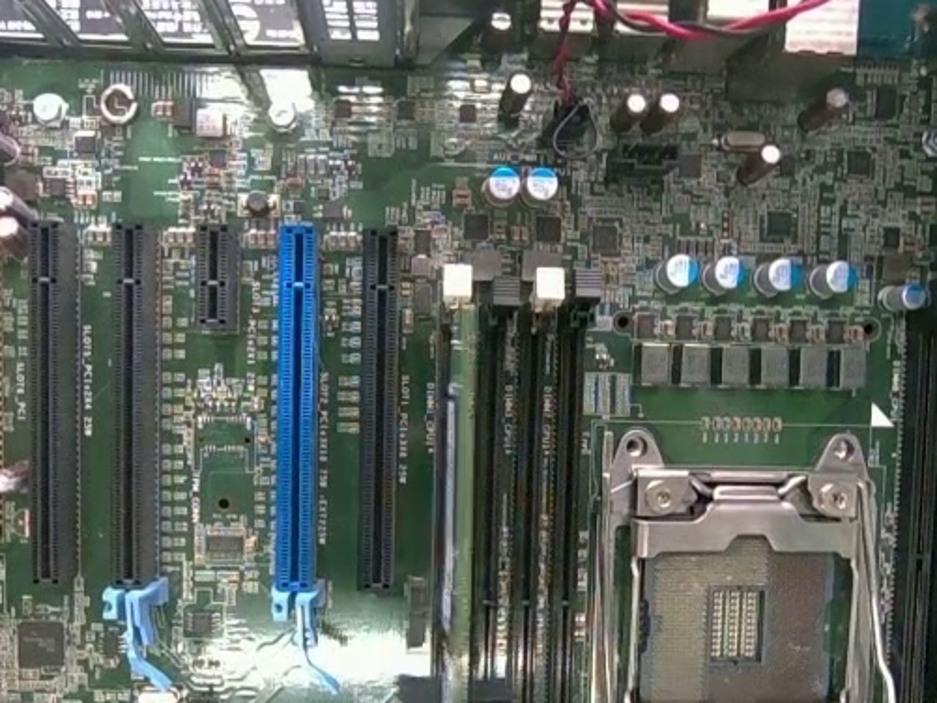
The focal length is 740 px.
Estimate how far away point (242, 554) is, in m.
0.193
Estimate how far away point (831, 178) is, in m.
0.194
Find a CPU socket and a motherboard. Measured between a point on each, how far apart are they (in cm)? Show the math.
CPU socket: pixel (745, 616), depth ≈ 19.6 cm
Motherboard: pixel (337, 410), depth ≈ 19.2 cm
Offset in the image plane ≈ 12.1 cm
Depth offset = 19.6 - 19.2 = 0.4 cm
Distance = √(offset in the image plane² + depth offset²) = √(12.1² + 0.4²) = 12.1 cm
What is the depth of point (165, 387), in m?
0.191
